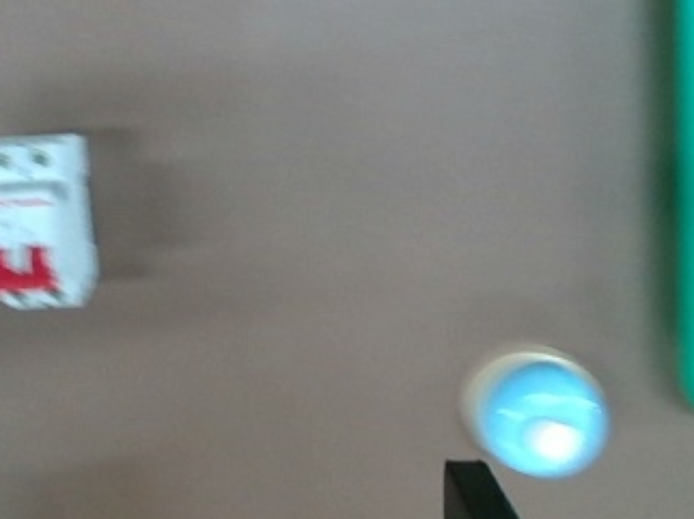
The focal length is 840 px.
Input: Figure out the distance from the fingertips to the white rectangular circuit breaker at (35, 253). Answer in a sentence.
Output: The gap from the gripper tips to the white rectangular circuit breaker at (35, 253) is around 21.9 centimetres.
